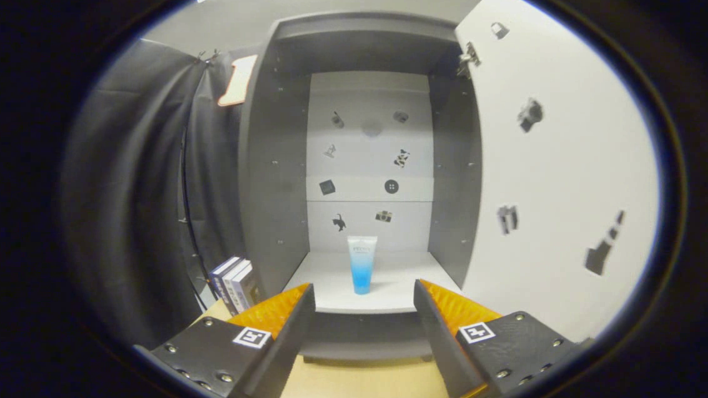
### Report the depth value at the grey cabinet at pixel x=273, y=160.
0.339 m.

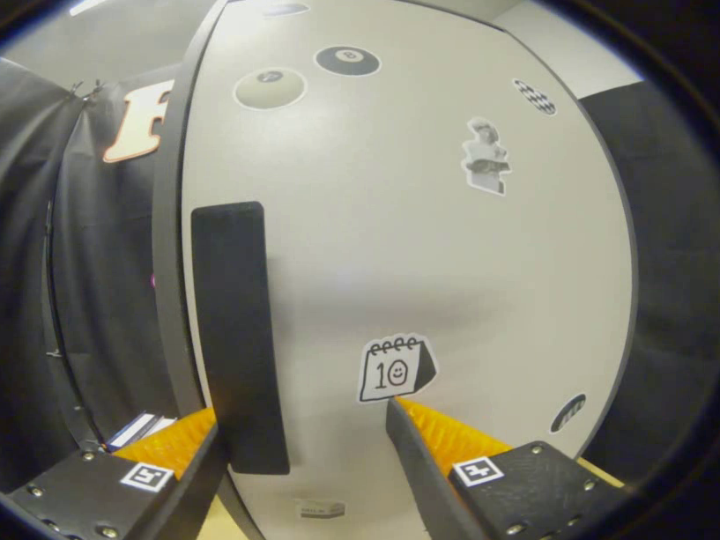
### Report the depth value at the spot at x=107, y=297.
0.521 m.

